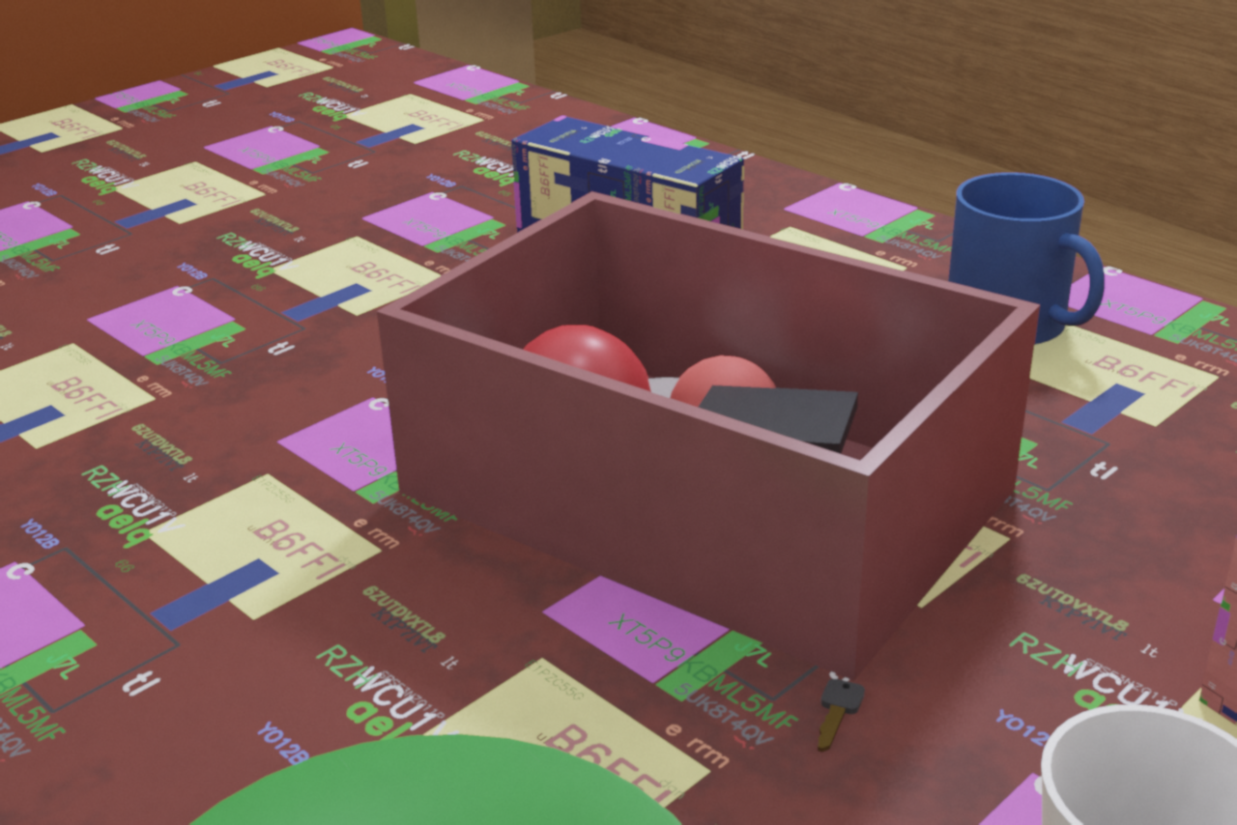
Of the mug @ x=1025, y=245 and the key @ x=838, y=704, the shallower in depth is the key.
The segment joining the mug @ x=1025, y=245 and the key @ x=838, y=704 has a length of 400 mm.
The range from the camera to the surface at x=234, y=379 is 998 mm.
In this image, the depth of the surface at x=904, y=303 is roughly 840 mm.
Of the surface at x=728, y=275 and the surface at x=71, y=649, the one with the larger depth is the surface at x=728, y=275.
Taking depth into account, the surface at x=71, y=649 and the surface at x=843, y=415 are 416 mm apart.
